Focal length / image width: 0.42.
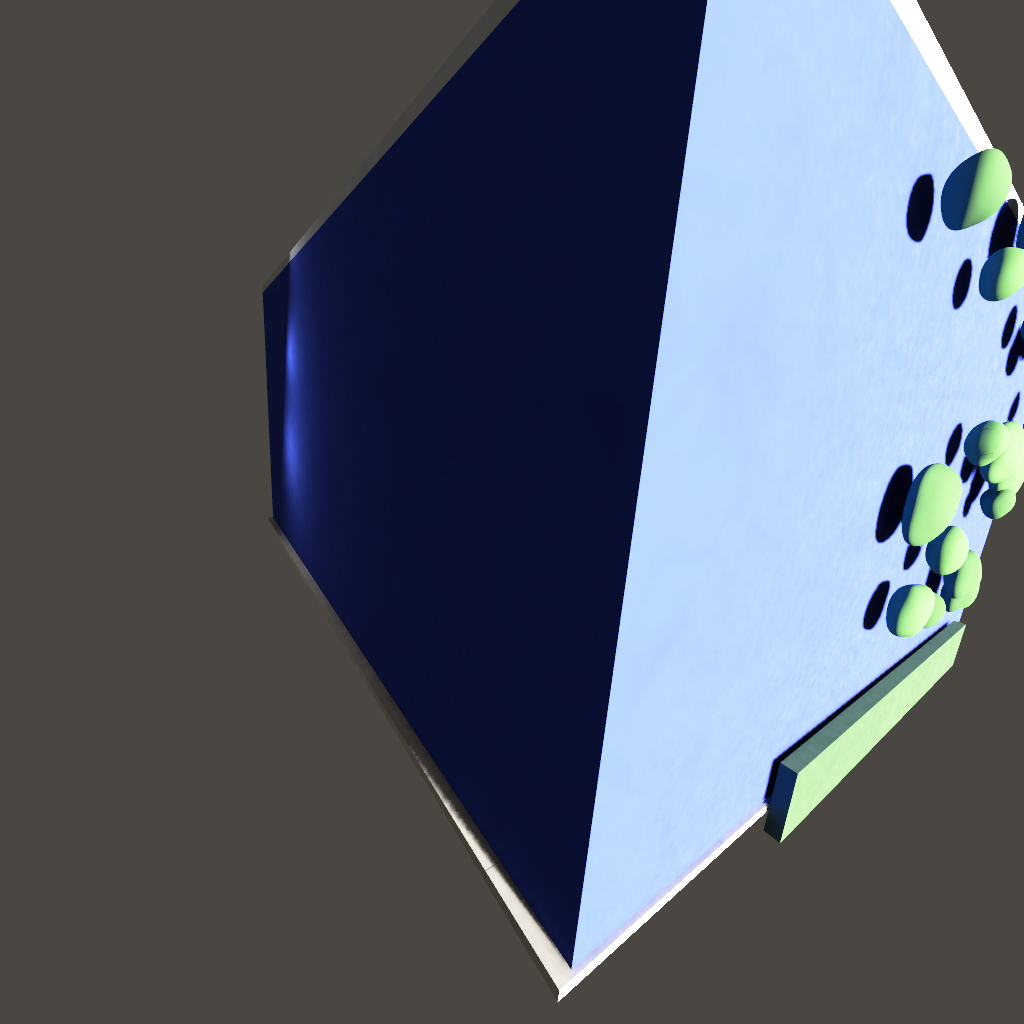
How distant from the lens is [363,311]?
271.8 cm

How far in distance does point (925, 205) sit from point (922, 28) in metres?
0.553

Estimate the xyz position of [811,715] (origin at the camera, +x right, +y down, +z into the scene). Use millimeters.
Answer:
(1569, 1066, 2364)

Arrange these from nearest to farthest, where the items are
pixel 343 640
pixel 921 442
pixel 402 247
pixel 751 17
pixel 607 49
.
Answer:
pixel 751 17 < pixel 607 49 < pixel 402 247 < pixel 921 442 < pixel 343 640

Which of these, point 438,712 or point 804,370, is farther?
point 438,712

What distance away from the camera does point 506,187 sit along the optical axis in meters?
1.487

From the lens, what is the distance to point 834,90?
1.225 meters

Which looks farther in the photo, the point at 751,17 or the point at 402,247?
the point at 402,247

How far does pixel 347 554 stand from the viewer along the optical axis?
3390 mm

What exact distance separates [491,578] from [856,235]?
5.556 feet

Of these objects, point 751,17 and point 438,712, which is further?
point 438,712

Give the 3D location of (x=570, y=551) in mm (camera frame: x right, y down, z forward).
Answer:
(176, 119, 1356)

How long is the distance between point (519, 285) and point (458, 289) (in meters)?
0.422

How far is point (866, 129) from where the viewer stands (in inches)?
53.69

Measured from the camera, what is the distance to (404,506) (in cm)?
240.4

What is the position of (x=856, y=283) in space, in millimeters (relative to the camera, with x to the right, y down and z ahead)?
(1185, -786, 1553)

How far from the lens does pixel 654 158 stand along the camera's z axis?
103.1 centimetres

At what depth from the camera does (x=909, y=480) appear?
2416 millimetres

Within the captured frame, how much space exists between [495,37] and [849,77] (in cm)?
107.4

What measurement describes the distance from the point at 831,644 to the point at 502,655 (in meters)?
1.758

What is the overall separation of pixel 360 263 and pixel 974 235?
10.320 ft

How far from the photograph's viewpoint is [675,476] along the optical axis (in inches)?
47.56

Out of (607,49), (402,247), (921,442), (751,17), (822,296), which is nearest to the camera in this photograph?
(751,17)
